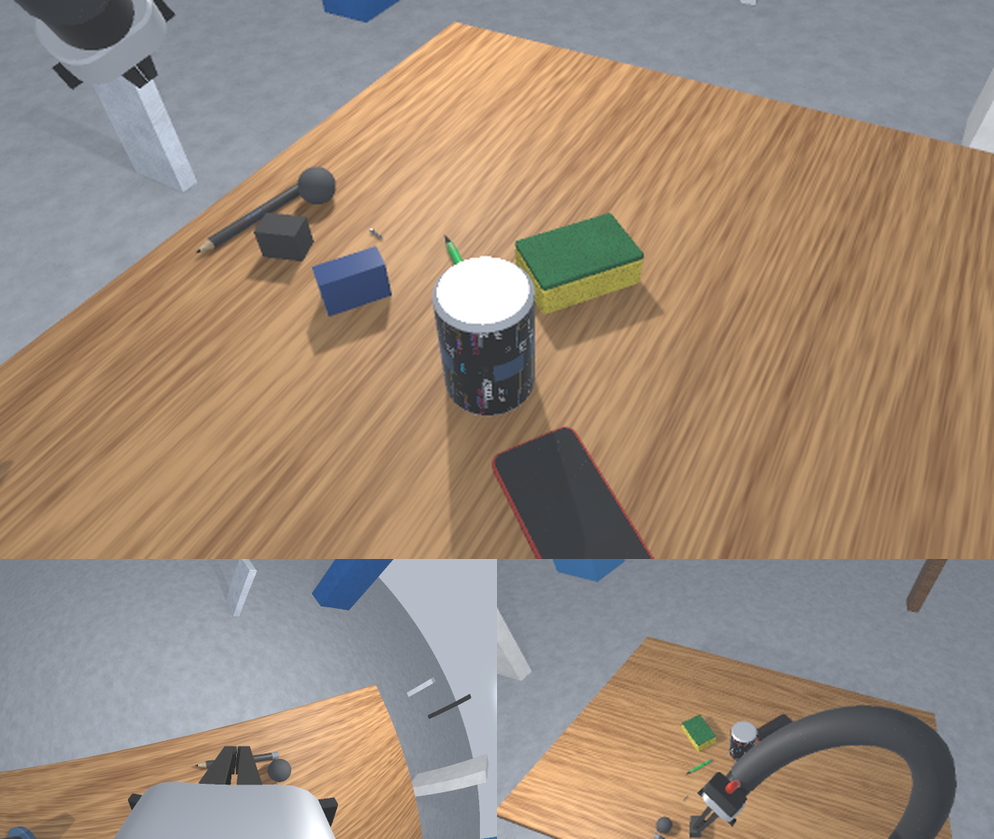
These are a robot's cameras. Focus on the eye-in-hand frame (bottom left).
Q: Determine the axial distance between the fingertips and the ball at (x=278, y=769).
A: 13.7 cm
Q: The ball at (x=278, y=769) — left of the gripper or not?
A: Nope
